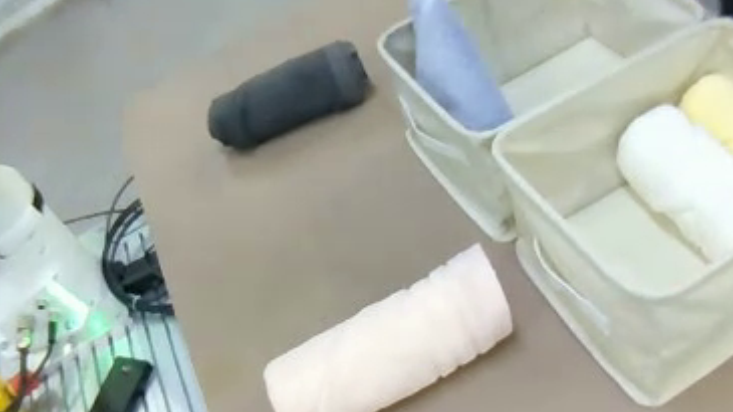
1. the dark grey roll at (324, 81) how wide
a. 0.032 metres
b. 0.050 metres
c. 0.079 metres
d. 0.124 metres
c
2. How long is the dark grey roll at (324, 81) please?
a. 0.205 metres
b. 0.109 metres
a
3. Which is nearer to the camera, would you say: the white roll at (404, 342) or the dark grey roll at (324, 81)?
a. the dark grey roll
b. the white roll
b
